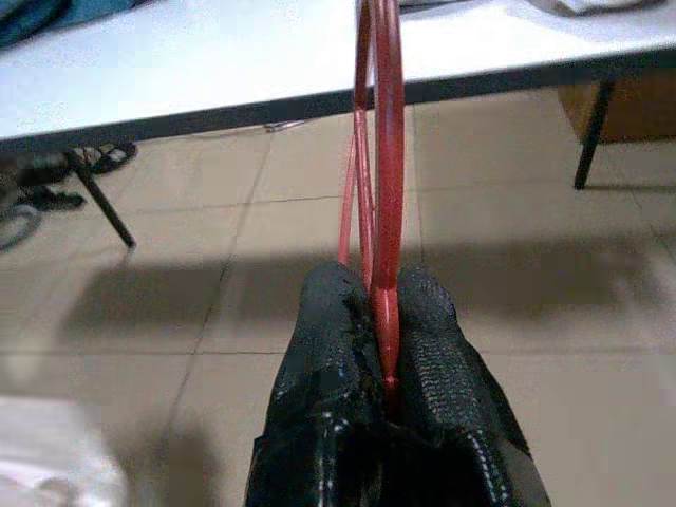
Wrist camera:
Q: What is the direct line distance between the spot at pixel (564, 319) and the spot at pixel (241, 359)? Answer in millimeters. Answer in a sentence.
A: The estimated distance from the spot at pixel (241, 359) to the spot at pixel (564, 319) is 666 millimeters.
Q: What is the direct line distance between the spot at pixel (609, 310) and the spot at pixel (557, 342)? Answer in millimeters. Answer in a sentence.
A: The estimated distance from the spot at pixel (557, 342) to the spot at pixel (609, 310) is 130 millimeters.
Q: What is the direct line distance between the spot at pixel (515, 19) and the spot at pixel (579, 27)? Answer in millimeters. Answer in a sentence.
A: The estimated distance from the spot at pixel (579, 27) to the spot at pixel (515, 19) is 37 millimeters.
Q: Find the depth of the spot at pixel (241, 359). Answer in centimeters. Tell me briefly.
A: The depth of the spot at pixel (241, 359) is 91.7 centimeters.
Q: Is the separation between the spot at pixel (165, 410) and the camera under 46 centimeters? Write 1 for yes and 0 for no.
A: 0
